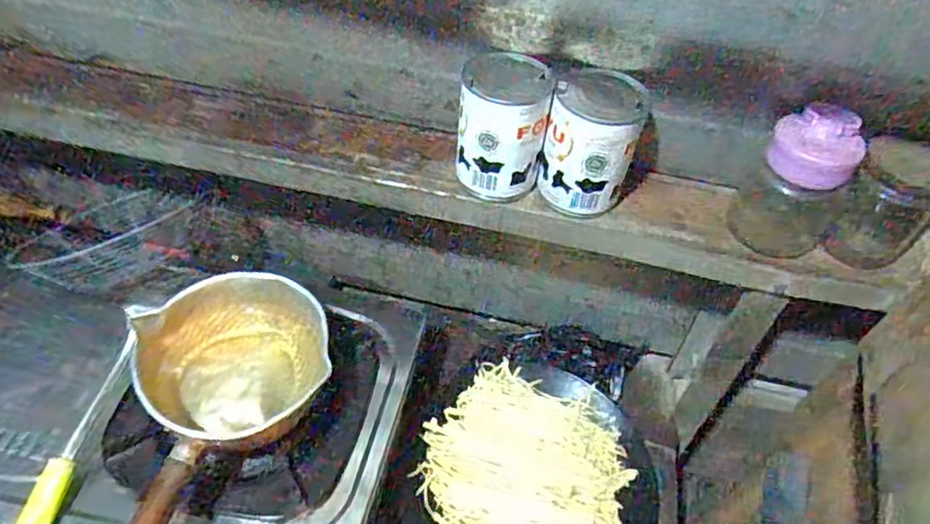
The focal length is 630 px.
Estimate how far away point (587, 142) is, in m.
0.496
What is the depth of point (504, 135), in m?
0.501
